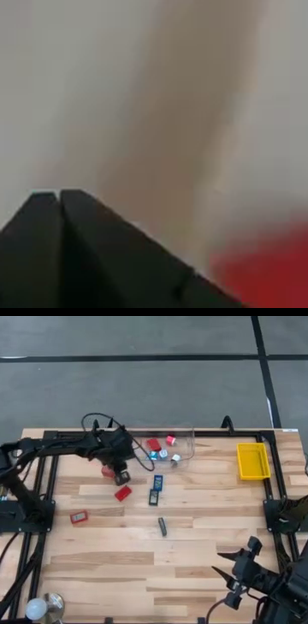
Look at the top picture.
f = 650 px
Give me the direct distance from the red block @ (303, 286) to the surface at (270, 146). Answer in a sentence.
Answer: From the red block @ (303, 286) to the surface at (270, 146) it is 3.6 centimeters.
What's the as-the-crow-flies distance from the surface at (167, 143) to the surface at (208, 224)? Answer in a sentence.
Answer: The 3D distance between the surface at (167, 143) and the surface at (208, 224) comes to 2.3 centimeters.
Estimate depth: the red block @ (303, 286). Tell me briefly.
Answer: The depth at the red block @ (303, 286) is 16.6 centimeters.
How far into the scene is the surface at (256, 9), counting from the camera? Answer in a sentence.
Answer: Seen from the camera, the surface at (256, 9) lies at a depth of 17.8 centimeters.
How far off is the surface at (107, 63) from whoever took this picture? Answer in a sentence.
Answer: By my estimate, the surface at (107, 63) is 17.0 centimeters from the camera.
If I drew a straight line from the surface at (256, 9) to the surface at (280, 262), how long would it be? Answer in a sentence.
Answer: In the real scene, the surface at (256, 9) and the surface at (280, 262) are separated by 6.4 centimeters, point to point.
